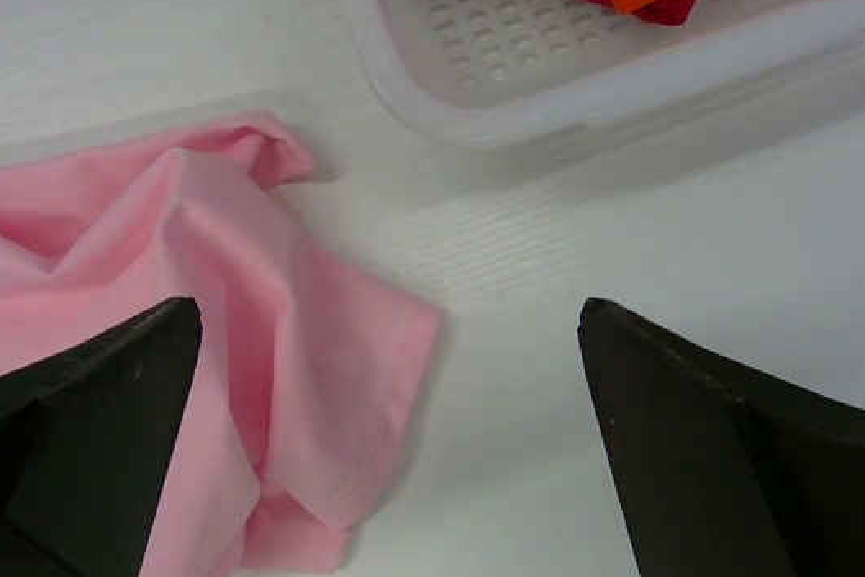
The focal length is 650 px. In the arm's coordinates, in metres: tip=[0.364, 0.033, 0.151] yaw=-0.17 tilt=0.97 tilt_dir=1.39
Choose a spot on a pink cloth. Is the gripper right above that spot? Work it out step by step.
Pink cloth: at (0, 266)
Going straight down, the gripper lands at: (386, 305)
Gap right in the picture ≈ -0.173 m
Gap up in the picture ≈ 0.019 m
Picture right, in the arm's axes = (cos(yaw), sin(yaw)) = (cos(-0.17), sin(-0.17)) = (0.986, -0.169)
Picture up, in the arm's axes = (-sin(yaw), cos(yaw)) = (0.169, 0.986)
Move = gap right × picture right + gap up × picture up = -0.173 × (0.986, -0.169) + 0.019 × (0.169, 0.986) = (-0.167, 0.048) m
Goal = tip + move = (0.364, 0.033) + (-0.167, 0.048) = (0.197, 0.081) m
Distance to move = √((-0.167)² + 0.048²) = 0.174 m
Lined up (within 0.02 m)? 0.174 ≥ 0.02, so no
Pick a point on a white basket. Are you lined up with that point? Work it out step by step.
White basket: at (480, 56)
Going straight down, the gripper lands at: (386, 305)
Gap right in the picture ≈ 0.047 m
Gap up in the picture ≈ 0.119 m
Picture right, in the arm's axes = (cos(yaw), sin(yaw)) = (cos(-0.17), sin(-0.17)) = (0.986, -0.169)
Picture up, in the arm's axes = (-sin(yaw), cos(yaw)) = (0.169, 0.986)
Move = gap right × picture right + gap up × picture up = 0.047 × (0.986, -0.169) + 0.119 × (0.169, 0.986) = (0.066, 0.109) m
Goal = tip + move = (0.364, 0.033) + (0.066, 0.109) = (0.430, 0.142) m
Distance to move = √(0.066² + 0.109²) = 0.127 m
Lined up (within 0.02 m)? 0.127 ≥ 0.02, so no
